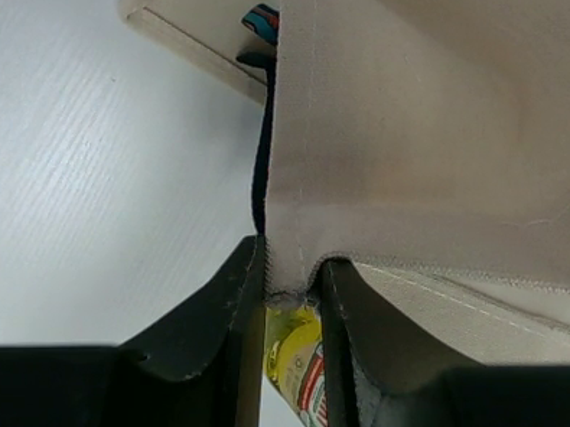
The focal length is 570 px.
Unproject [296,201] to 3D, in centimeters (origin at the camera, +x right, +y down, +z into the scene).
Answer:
(0.3, -0.3, 13.9)

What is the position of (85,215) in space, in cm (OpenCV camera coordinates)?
(-10.3, 0.1, 29.2)

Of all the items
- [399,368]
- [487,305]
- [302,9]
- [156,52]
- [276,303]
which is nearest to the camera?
[399,368]

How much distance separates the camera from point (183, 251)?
33.7cm

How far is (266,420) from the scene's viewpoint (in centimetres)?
46.9

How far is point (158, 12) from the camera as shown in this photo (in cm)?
25.6

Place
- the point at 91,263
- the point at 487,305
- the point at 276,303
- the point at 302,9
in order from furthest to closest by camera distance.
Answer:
the point at 91,263, the point at 487,305, the point at 302,9, the point at 276,303

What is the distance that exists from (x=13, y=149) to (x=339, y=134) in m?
0.177

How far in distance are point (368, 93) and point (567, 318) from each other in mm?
109

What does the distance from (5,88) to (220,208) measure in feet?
0.445

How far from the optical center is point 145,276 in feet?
1.087

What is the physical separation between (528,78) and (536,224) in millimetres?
41

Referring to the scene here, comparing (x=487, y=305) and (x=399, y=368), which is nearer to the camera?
(x=399, y=368)

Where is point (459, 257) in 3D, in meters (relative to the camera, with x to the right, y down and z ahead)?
(0.041, 0.010, 0.132)

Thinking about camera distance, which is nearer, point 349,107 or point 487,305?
point 349,107

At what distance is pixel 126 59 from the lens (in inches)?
10.30

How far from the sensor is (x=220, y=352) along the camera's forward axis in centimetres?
8.0

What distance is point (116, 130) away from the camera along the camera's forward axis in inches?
10.91

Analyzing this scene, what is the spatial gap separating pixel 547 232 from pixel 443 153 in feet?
0.108

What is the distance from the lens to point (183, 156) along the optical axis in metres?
0.304

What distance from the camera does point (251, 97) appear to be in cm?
30.2

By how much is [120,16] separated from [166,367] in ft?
0.710
